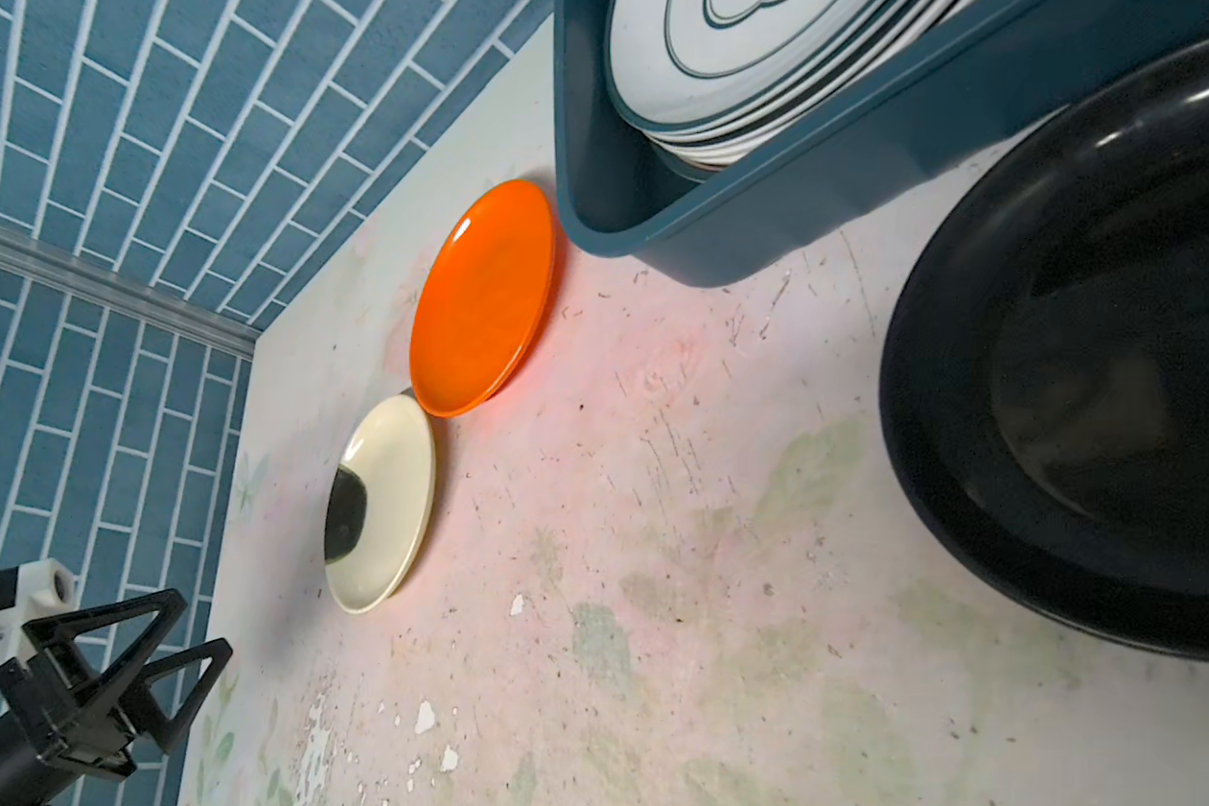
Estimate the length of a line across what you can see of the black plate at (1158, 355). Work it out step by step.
Actual size: about 14.6 cm
Edge pixels: (1155, 62), (1155, 649)
Size in pixels = 649 - 62 = 587 px
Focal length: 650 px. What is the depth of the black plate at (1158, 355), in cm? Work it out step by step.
Distance from the camera = focal length * actual size / size in pixels = 650 * 14.6 / 587 = 16.2 cm
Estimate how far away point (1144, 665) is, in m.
0.17
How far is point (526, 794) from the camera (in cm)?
31.9
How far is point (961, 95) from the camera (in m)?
0.19
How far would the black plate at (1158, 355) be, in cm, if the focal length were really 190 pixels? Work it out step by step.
Distance from the camera = focal length * actual size / size in pixels = 190 * 14.6 / 587 = 4.7 cm
